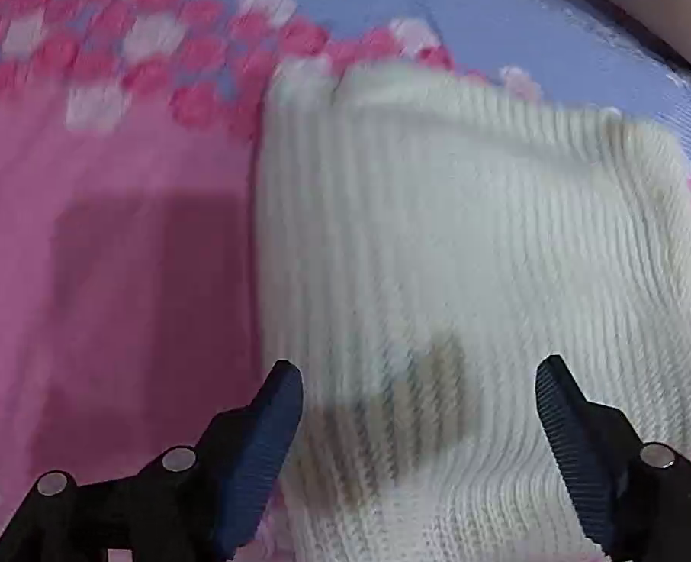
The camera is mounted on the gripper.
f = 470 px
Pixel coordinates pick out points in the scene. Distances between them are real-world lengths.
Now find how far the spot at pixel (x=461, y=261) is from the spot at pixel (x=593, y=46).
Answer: 12.6 inches
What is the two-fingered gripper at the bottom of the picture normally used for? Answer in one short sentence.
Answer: It is normally used for grasping and picking up objects.
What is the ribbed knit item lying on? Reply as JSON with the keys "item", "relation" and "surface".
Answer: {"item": "white ribbed knit item", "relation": "on", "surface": "pink and blue patterned fabric"}
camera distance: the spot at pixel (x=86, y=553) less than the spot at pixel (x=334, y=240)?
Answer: yes
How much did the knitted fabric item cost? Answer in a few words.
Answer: Can't tell from the photo.
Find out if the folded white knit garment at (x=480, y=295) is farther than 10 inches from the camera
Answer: no
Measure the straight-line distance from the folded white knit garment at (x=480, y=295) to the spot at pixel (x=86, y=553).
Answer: 5.9 inches
